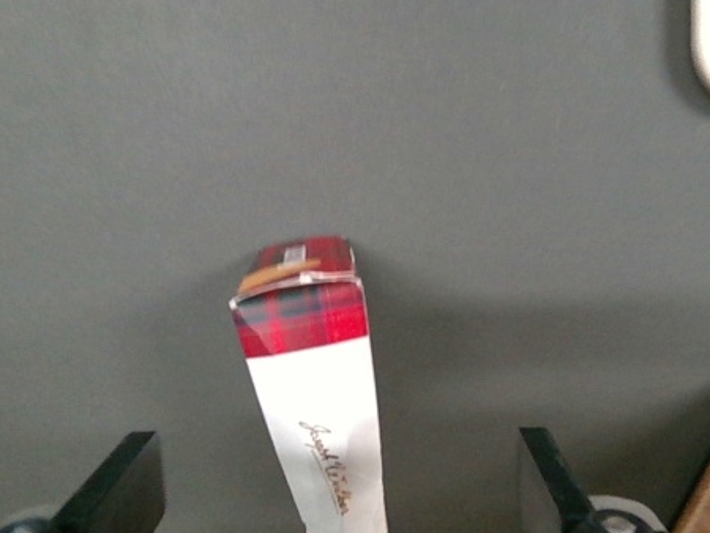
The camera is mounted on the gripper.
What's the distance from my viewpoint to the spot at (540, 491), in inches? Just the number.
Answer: 4.8
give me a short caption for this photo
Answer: plaid-ended box between gripper jaws
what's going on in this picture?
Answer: a white box with a red plaid end and gold script sits on a plain grey surface, with dark gripper jaws at the bottom left and right.
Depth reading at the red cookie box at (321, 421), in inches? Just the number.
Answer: 7.2
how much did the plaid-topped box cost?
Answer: i can't tell what it cost from the photo.
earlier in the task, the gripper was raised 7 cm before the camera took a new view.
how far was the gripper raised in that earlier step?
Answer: 7 cm
